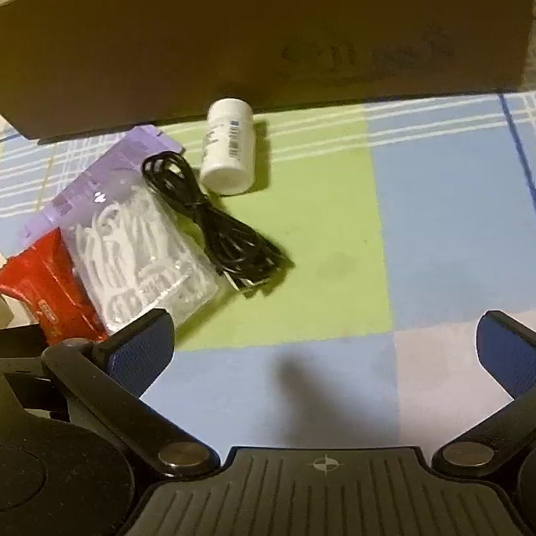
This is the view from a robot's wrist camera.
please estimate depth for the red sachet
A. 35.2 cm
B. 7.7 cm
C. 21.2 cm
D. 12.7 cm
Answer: C.
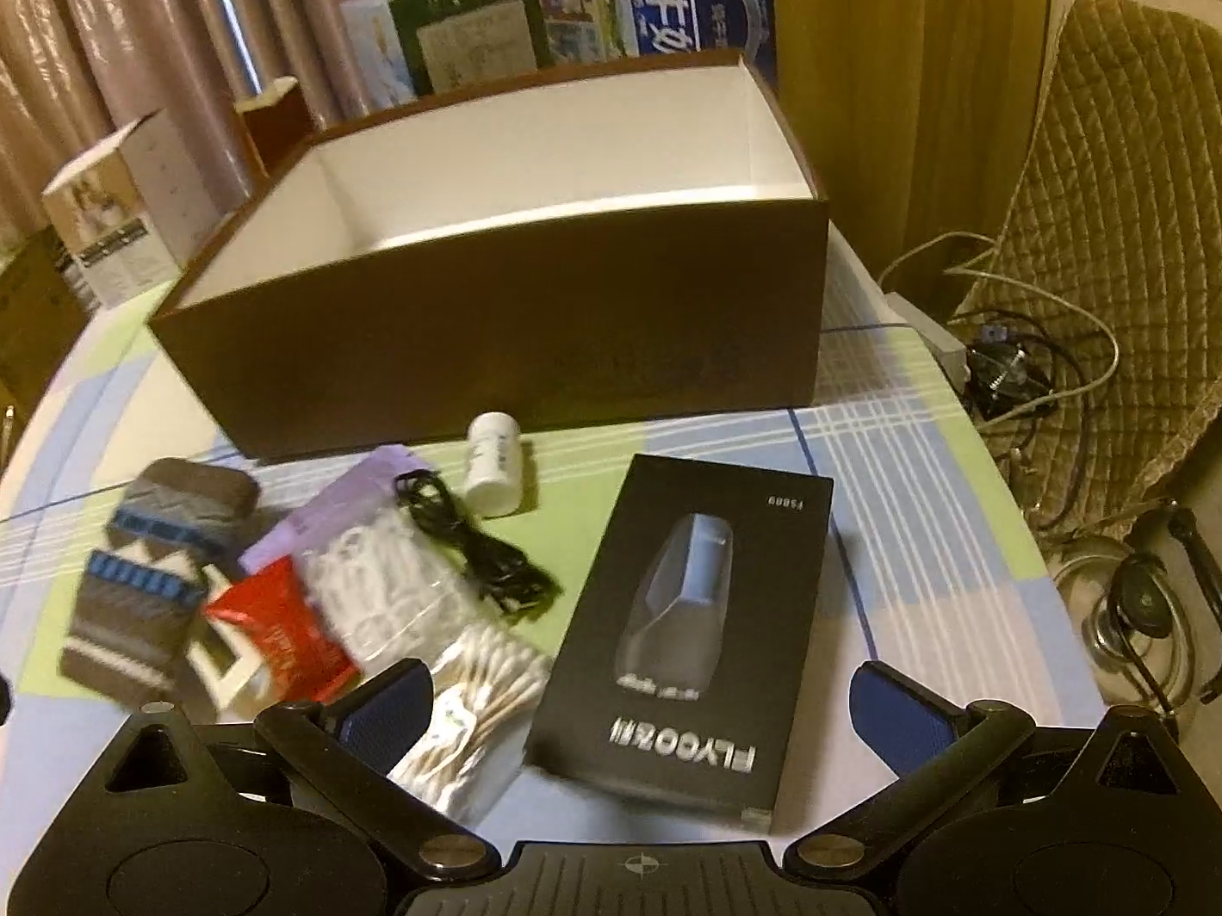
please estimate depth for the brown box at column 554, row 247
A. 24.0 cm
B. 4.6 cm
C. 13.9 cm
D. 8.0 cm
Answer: A.
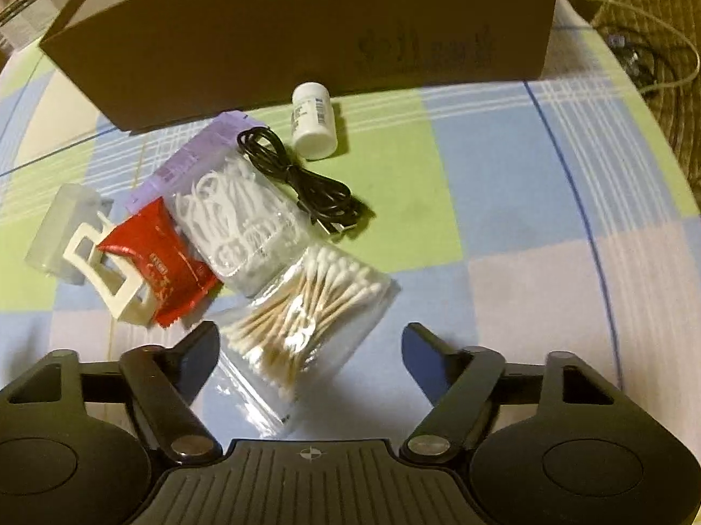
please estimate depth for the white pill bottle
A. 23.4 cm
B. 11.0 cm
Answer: A.
